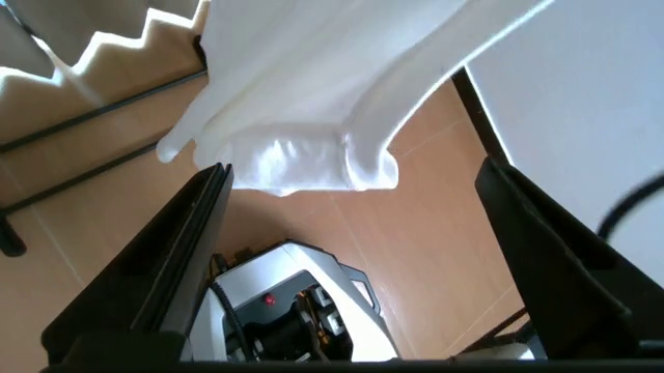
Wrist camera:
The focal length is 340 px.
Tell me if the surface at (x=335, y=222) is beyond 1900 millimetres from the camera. No.
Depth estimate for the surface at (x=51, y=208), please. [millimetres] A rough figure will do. The distance between the lens and the surface at (x=51, y=208) is 989 millimetres.
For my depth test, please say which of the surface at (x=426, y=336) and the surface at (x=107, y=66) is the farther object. Seen from the camera, of the surface at (x=426, y=336) and the surface at (x=107, y=66) the further one is the surface at (x=426, y=336).
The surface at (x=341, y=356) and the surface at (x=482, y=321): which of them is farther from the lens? Of the surface at (x=341, y=356) and the surface at (x=482, y=321), the one with the larger depth is the surface at (x=482, y=321).
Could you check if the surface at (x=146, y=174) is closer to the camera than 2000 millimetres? Yes.
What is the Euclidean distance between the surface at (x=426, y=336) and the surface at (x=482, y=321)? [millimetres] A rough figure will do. The actual distance between the surface at (x=426, y=336) and the surface at (x=482, y=321) is close to 300 millimetres.
